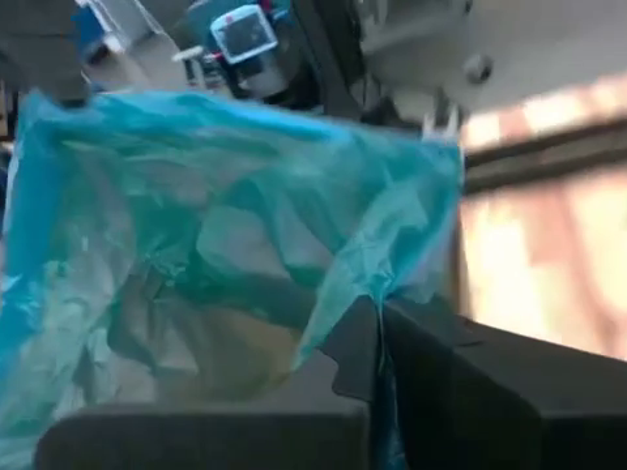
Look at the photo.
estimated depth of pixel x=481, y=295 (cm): 41
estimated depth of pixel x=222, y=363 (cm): 20
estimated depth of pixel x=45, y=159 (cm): 20
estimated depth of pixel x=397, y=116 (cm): 49
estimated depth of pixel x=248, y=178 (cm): 19
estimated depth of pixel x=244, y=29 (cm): 225
